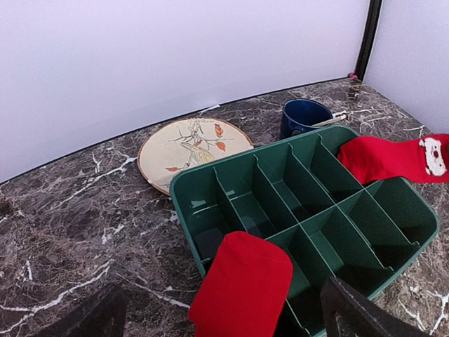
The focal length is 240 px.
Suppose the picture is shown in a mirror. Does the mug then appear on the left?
yes
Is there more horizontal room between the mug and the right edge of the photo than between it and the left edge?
no
